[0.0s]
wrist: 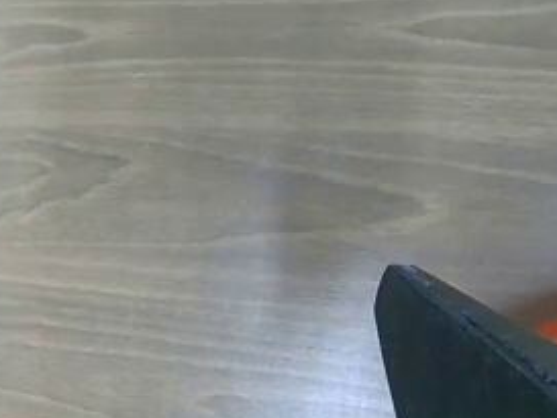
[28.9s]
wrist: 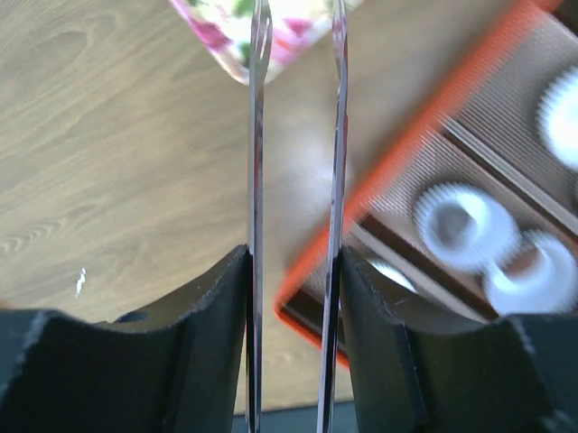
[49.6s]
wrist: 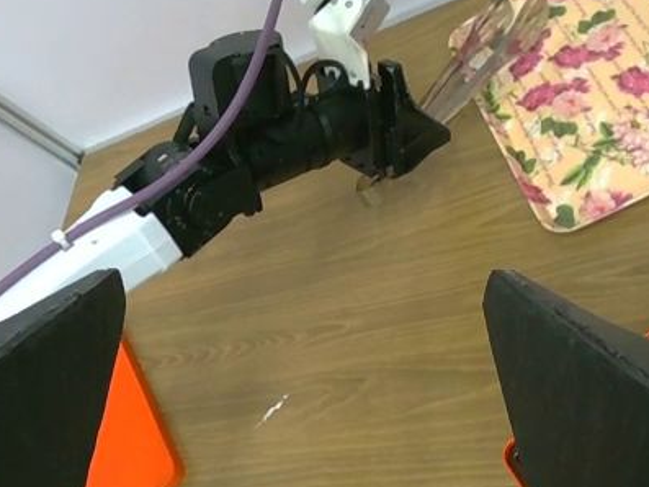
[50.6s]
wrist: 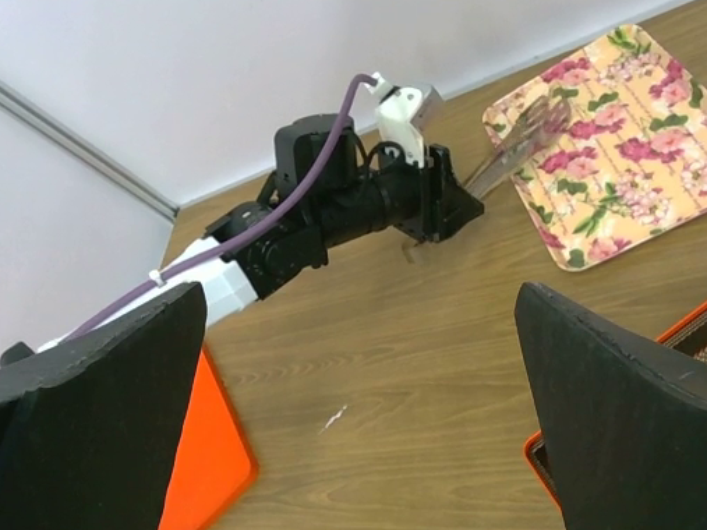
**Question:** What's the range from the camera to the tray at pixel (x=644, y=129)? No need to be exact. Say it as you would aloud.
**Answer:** Sixty centimetres

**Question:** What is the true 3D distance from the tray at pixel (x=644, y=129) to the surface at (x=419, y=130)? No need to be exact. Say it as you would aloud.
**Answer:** Twenty-seven centimetres

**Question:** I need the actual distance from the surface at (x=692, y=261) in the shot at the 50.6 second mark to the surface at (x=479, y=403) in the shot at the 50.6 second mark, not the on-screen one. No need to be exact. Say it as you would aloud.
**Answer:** Twenty-four centimetres

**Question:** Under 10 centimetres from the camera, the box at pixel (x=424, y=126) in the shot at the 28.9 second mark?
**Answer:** No

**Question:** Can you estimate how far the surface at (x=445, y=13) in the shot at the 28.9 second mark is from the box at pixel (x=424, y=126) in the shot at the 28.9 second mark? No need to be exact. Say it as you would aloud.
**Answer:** Eight centimetres

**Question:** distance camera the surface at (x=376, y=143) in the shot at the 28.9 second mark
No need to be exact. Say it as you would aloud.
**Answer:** Thirty centimetres

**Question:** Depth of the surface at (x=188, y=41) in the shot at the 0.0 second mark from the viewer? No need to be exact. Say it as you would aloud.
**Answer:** Thirty-seven centimetres

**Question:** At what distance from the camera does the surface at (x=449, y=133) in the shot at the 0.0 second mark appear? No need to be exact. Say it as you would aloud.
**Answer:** Thirty-four centimetres

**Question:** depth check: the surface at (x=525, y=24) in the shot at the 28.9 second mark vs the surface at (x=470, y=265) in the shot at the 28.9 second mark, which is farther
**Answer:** The surface at (x=470, y=265) in the shot at the 28.9 second mark

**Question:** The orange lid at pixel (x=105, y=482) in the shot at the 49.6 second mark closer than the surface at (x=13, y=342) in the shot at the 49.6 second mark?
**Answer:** No

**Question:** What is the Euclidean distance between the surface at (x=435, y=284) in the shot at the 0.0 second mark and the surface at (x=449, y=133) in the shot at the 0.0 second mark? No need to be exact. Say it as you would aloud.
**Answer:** Twenty-one centimetres

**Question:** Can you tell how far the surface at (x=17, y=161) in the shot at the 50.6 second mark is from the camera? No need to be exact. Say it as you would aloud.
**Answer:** Ninety-four centimetres

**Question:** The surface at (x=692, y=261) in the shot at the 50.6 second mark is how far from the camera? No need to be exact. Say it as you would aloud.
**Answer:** Fifty centimetres

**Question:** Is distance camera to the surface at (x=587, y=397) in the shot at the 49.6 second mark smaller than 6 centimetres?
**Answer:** No

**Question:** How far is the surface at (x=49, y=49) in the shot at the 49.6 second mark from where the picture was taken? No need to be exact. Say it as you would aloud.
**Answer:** Ninety-three centimetres

